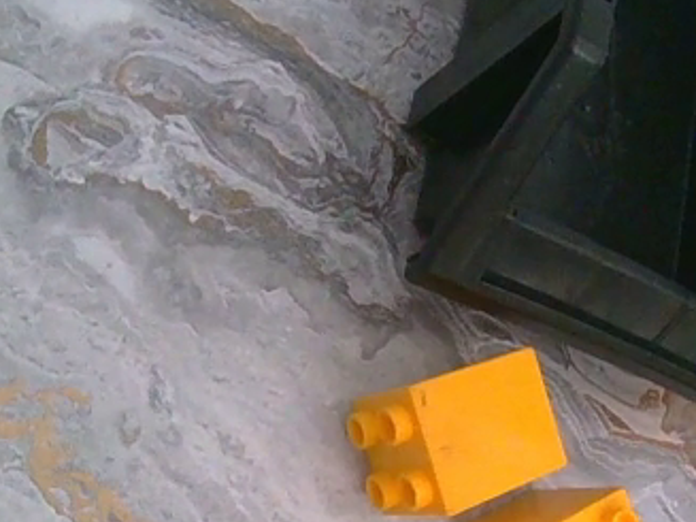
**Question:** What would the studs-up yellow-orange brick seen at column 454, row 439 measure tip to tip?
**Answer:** about 1.9 inches

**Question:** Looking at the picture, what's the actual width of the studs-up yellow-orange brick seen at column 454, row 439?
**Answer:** about 1.2 inches

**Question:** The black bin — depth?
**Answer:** about 11.6 inches

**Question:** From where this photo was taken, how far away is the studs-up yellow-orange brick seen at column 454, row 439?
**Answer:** about 7.7 inches

